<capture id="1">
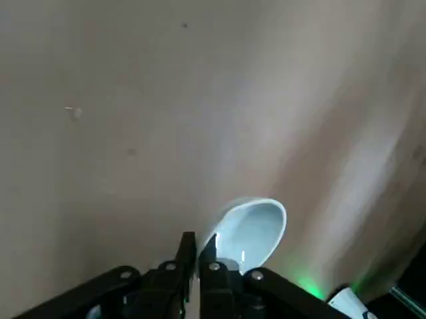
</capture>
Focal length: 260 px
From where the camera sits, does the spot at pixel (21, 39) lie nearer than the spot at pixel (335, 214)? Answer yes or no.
Yes
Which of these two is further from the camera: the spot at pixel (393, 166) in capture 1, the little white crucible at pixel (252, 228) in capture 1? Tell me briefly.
The spot at pixel (393, 166) in capture 1.
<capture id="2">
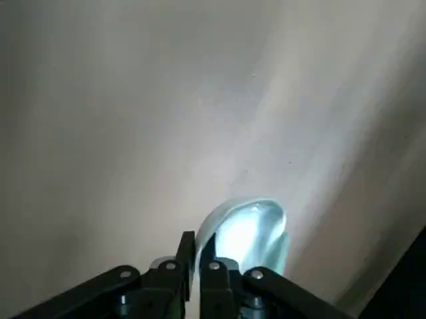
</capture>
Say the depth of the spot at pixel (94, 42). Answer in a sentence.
The camera is 22.2 cm from the spot at pixel (94, 42).
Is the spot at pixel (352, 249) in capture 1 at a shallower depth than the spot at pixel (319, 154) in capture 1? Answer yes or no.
No
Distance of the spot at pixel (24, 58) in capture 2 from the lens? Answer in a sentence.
I'd say 20.4 cm.
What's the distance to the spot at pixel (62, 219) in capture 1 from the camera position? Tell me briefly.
Roughly 28.7 cm.
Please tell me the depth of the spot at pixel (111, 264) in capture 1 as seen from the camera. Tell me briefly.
Somewhere near 34.9 cm.
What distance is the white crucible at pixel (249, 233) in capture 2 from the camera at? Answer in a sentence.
I'd say 16.0 cm.
